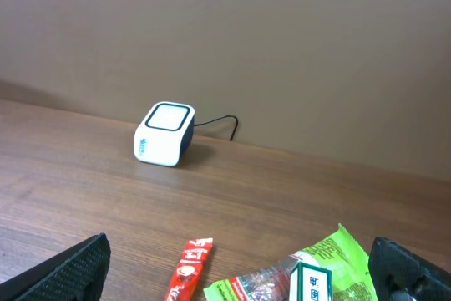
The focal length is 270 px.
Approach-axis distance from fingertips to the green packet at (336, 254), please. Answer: 14.5 centimeters
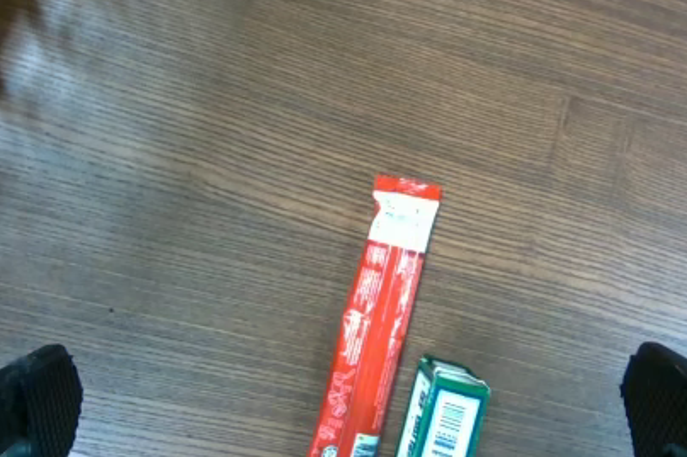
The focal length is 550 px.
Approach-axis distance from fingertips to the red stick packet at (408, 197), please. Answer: 15.4 centimeters
